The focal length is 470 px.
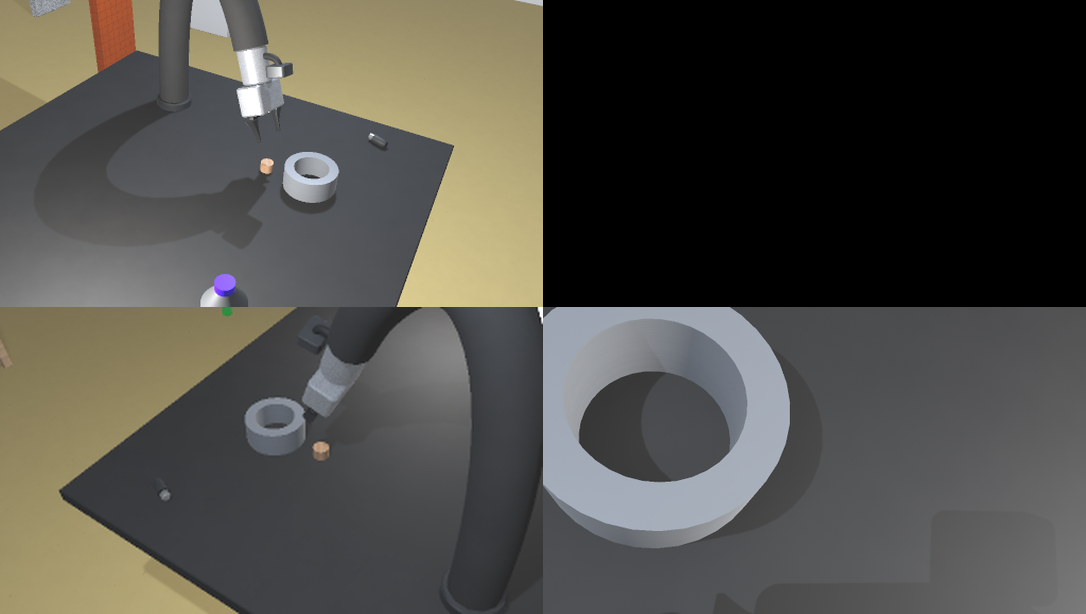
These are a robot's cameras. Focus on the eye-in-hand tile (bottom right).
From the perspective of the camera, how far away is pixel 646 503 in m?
0.182

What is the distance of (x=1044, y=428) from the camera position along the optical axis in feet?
1.078

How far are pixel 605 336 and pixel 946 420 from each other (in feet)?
0.667

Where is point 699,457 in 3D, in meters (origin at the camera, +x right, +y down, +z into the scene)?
(-0.060, -0.001, 0.244)

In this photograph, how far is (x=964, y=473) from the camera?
0.971ft

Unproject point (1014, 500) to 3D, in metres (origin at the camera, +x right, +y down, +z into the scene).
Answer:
(0.123, 0.025, 0.302)

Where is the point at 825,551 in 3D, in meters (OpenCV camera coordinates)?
(0.006, 0.048, 0.251)

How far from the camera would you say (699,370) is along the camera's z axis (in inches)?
9.57

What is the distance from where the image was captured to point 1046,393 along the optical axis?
0.340 metres

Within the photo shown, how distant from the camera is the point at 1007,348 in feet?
1.120

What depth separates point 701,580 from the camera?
22.5 cm

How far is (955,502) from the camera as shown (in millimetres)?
287

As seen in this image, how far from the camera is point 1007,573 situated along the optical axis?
28.3 centimetres

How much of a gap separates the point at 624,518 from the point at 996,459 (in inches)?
9.05
